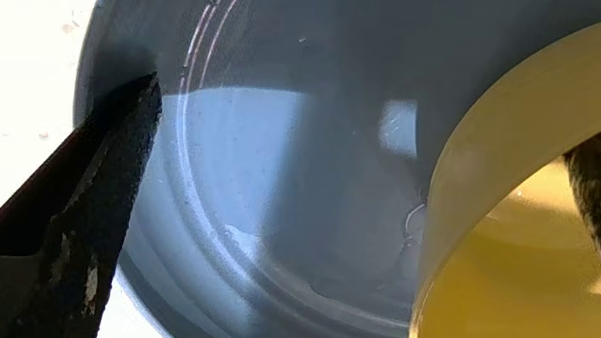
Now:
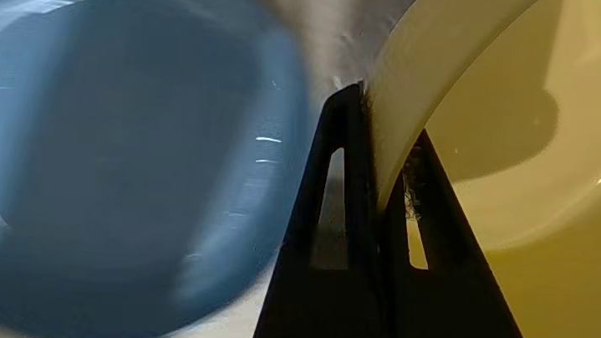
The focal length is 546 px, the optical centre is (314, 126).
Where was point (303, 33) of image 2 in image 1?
out of view
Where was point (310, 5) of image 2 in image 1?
out of view
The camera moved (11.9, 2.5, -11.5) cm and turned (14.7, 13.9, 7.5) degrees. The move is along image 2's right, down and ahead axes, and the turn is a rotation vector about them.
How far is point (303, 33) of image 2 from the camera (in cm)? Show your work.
In image 1: out of view, so can't triangulate
Depth by eye ≈ 27.7 cm
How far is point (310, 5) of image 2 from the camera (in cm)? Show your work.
In image 1: out of view, so can't triangulate
Depth by eye ≈ 27.3 cm
